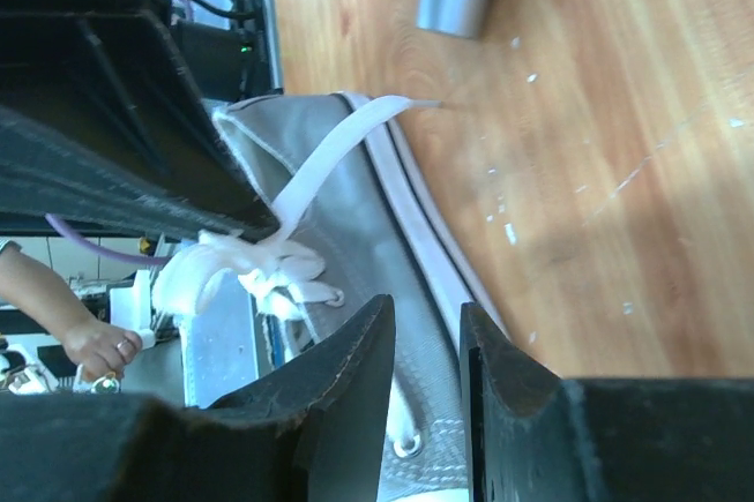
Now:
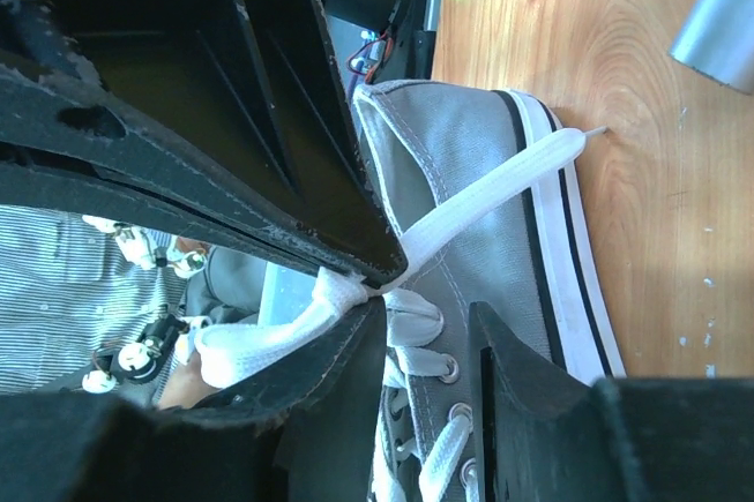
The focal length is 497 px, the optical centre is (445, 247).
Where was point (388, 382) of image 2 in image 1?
[289, 316]
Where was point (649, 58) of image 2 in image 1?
[423, 44]
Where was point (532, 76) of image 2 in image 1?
[357, 87]
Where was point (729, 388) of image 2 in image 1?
on the gripper
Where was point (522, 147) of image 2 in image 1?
hidden
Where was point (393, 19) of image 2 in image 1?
[244, 87]
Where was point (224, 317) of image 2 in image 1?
hidden
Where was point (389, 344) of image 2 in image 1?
[283, 284]
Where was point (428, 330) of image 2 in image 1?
[312, 268]
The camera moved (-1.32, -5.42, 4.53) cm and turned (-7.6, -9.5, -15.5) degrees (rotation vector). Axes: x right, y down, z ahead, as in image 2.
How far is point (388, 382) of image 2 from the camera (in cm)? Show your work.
Match in image 1: (289, 316)
Lens distortion: small
Without the rotation = (289, 316) rotated by (7.6, 9.5, 15.5) degrees = (372, 218)
Disparity in y = 218 - 382 = -164 px
Pixels from centre = 218 - 247 = -29 px
Depth = (focal length × move down - pixels from centre × move ahead) / disparity = (497 × (-5.42) - (-29) × 4.53) / (-164) = (-2693.74 - (-131.37)) / (-164) = -2562.37 / (-164) = 15.6 cm
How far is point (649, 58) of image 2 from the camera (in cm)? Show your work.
Match in image 1: (423, 44)
Lens distortion: small
Without the rotation = (423, 44) rotated by (7.6, 9.5, 15.5) degrees = (576, -28)
Disparity in y = -28 - 58 = -86 px
Pixels from centre = -28 - 247 = -275 px
Depth = (focal length × move down - pixels from centre × move ahead) / disparity = (497 × (-5.42) - (-275) × 4.53) / (-86) = (-2693.74 - (-1245.75)) / (-86) = -1447.99 / (-86) = 16.8 cm
